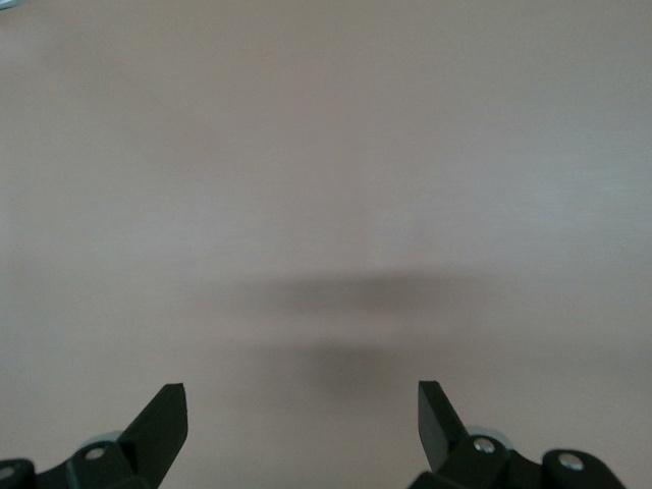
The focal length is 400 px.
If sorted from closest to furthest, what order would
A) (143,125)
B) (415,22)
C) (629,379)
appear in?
(629,379), (415,22), (143,125)

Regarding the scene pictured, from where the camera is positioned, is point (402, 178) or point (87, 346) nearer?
point (402, 178)

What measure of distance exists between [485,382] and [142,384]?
32.1cm

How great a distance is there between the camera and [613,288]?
26.3cm

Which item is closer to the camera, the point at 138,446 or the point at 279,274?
the point at 138,446

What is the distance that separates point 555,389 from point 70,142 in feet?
1.653

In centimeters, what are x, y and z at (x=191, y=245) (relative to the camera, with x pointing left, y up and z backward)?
(13.0, 0.1, -37.2)

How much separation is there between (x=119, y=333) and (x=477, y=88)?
39.9 cm

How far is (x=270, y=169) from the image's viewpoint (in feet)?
1.126

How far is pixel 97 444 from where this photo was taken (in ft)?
0.352

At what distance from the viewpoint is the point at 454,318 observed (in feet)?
0.975

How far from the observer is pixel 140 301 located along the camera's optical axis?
39.3 cm

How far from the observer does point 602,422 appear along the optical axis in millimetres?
265

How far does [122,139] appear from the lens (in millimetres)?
394

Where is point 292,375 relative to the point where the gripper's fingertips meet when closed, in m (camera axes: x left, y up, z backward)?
(0.020, -0.052, -0.176)

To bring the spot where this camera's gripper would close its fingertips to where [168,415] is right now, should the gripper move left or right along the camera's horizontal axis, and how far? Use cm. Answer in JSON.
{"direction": "left", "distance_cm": 4.3}

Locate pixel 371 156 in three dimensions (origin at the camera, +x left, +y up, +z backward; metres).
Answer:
(-0.034, 0.071, -0.314)

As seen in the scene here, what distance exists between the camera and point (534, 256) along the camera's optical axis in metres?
0.279

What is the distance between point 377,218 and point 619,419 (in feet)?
0.706

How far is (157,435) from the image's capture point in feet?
0.408

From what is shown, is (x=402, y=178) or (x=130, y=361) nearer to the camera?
(x=402, y=178)

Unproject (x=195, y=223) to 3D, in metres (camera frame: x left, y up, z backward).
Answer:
(0.125, 0.021, -0.370)

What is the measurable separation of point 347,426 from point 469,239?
180mm

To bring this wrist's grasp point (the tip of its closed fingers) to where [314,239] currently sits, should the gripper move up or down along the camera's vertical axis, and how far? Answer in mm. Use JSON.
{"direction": "up", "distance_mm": 65}

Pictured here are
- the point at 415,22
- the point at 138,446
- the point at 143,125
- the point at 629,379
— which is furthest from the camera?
the point at 143,125

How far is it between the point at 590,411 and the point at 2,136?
63.0 centimetres

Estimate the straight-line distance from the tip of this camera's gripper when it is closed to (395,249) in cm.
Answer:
17.0
